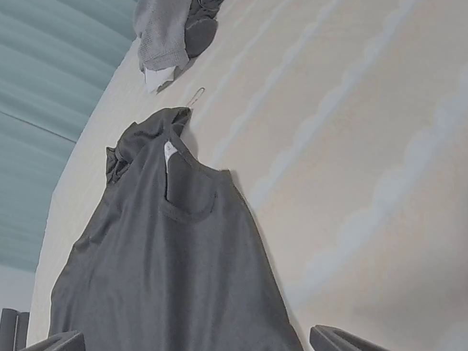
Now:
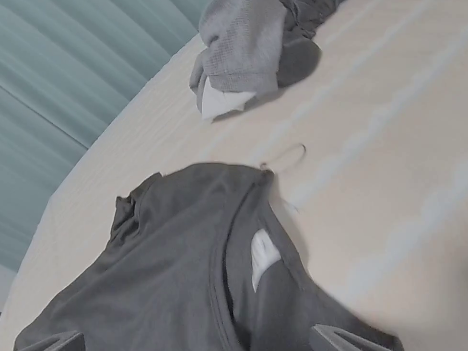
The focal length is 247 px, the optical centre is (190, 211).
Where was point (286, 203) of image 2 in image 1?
[189, 129]
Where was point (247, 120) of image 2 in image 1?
[174, 86]
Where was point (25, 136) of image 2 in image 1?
[17, 144]
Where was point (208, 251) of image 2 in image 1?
[152, 170]
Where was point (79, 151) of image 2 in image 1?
[69, 147]
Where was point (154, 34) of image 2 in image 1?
[114, 25]
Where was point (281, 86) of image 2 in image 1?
[191, 57]
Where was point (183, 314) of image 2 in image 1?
[142, 209]
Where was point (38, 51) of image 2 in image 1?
[11, 65]
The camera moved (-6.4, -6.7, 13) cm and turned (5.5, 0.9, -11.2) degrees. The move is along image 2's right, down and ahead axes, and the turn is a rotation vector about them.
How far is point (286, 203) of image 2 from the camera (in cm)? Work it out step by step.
Same point in image 1: (189, 129)
Lens distortion: small
Corrected for the turn = (189, 129) rotated by (-5.5, -0.9, 11.2) degrees = (198, 155)
Disparity in x = 198 - 286 = -88 px
Pixels from centre = 198 - 190 = 8 px
Depth = (focal length * move right - pixels from centre * move ahead) / disparity = (247 * (-6.4) - 8 * 13) / (-88) = (-1580.8 - 104) / (-88) = -1684.8 / (-88) = 19.1 cm
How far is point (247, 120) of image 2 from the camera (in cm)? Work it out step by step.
Same point in image 1: (174, 86)
Lens distortion: too large to triangulate
Estimated depth: about 28.9 cm
